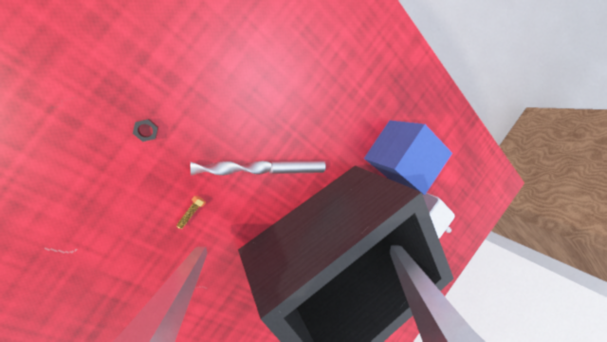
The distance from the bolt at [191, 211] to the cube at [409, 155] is 12.6 cm.
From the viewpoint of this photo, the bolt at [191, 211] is 14.8 cm away.
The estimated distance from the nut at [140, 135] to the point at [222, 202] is 5.4 cm.
